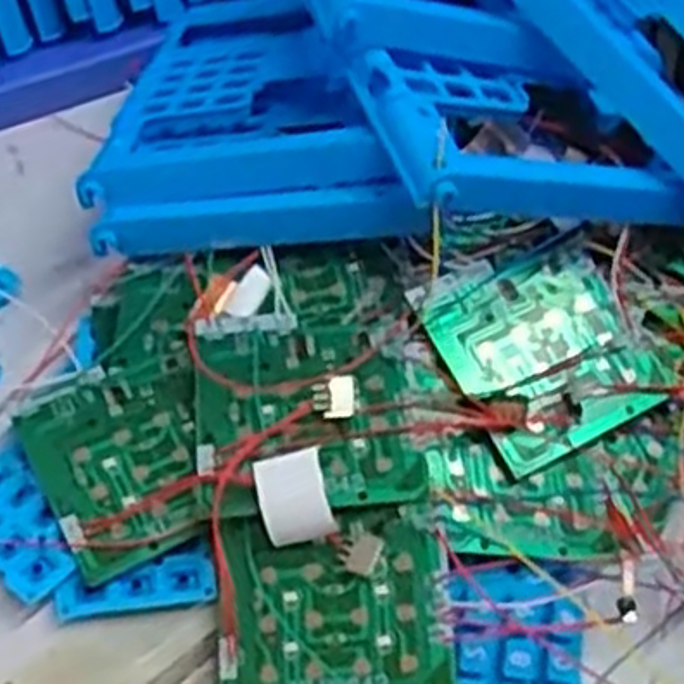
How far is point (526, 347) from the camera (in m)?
0.406
